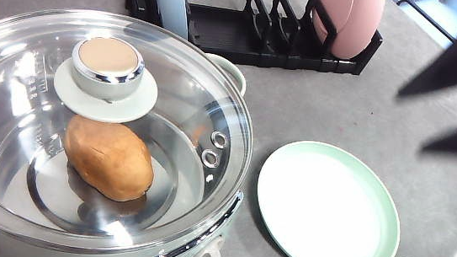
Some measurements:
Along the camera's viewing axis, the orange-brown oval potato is 13.1 in out.
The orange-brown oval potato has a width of 3.5 in.
